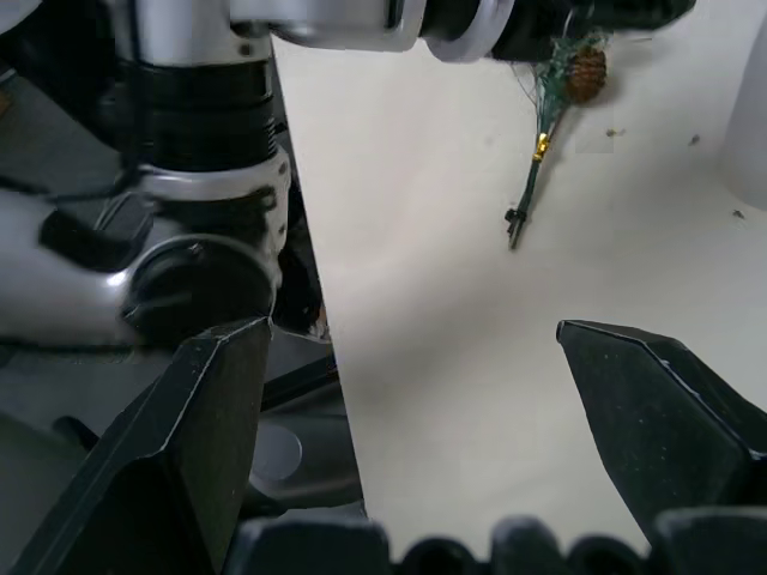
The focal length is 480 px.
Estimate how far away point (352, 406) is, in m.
0.293
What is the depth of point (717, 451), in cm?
6.1
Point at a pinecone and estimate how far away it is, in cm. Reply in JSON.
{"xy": [587, 74], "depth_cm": 34.4}
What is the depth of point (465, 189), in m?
0.340
